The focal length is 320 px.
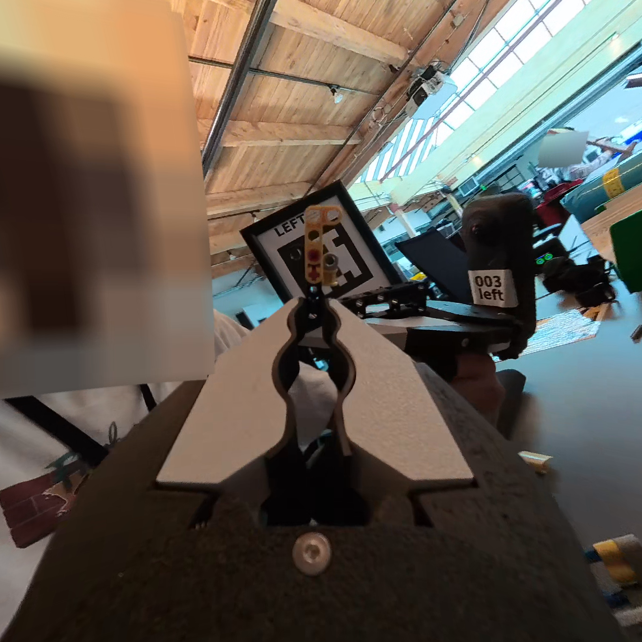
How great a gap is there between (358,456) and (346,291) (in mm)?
614

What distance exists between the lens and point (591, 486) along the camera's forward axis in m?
0.193

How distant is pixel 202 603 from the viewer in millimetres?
42

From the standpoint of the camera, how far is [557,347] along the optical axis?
1.263 feet

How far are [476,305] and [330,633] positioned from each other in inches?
10.58

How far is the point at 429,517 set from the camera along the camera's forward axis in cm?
5.7

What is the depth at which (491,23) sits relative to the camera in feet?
12.952

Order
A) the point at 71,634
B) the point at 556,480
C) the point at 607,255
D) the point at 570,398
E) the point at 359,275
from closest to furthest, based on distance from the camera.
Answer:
the point at 71,634, the point at 556,480, the point at 570,398, the point at 607,255, the point at 359,275

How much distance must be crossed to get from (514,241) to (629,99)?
579.8cm

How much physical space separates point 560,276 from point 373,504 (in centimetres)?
58.2

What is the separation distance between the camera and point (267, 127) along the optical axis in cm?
402.7

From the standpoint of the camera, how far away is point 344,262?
2.234 ft

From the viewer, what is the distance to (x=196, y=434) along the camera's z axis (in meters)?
0.072

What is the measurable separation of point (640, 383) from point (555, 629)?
11.94 inches

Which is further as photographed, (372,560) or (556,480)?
(556,480)

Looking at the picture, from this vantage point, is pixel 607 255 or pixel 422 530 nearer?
pixel 422 530

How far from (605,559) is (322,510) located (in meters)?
0.145

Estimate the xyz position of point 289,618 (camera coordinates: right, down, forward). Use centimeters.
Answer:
(-0.4, 4.0, 4.1)

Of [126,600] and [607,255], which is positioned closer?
[126,600]

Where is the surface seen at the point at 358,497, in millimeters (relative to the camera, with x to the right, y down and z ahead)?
(24, 117, 204)

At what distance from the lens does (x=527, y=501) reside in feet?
0.194

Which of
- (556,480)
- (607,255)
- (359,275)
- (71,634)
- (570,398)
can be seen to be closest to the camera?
(71,634)

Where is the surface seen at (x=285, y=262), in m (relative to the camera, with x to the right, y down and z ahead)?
(-0.076, -0.117, 0.662)
